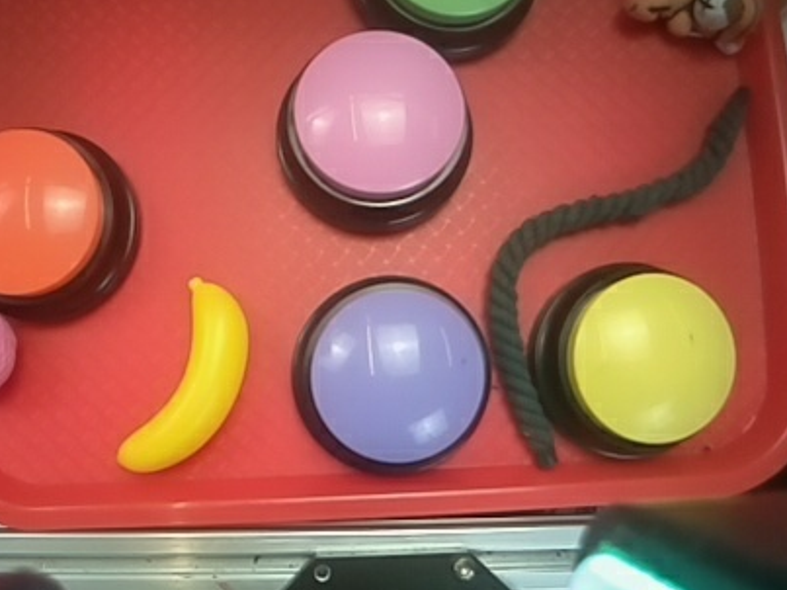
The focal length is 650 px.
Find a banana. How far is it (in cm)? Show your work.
Position in the image: (190, 376)
Opposite edges: (158, 472), (232, 296)
Size in pixels = √((232 - 158)² + (472 - 296)²) = 191 px
Actual size ≈ 8.6 cm
Distance = focal length × actual size / size in pixels = 650 × 8.6 / 191 = 29.3 cm
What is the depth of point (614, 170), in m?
0.316
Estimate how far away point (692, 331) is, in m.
0.278
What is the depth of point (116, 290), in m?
0.304
